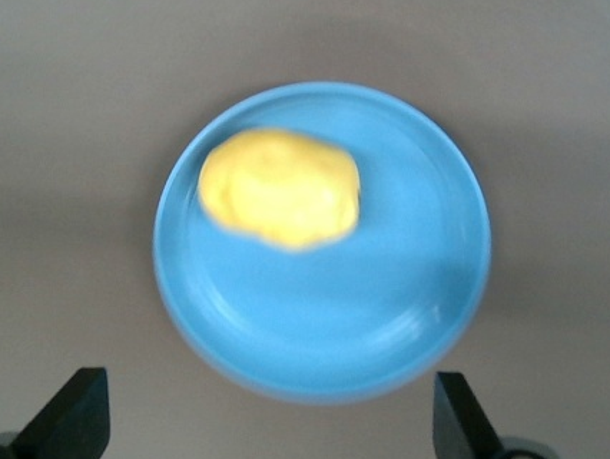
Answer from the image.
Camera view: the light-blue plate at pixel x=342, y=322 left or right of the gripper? right
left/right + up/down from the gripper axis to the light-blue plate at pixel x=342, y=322 right 1.3 in and down 2.1 in
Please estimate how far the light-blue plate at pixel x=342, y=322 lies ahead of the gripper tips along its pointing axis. roughly 7.4 in
